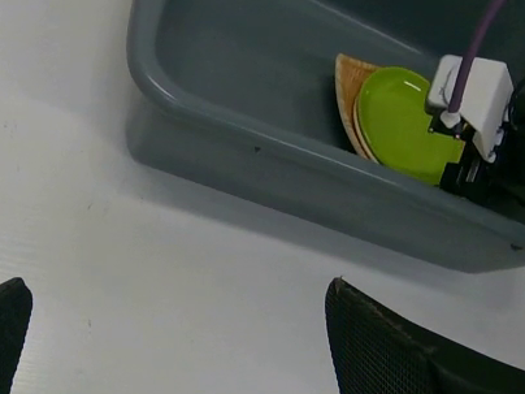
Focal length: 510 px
the plastic bin @ (299, 165) distance along gripper axis:
21cm
sideways move to the plastic bin @ (299, 165):
9cm to the right
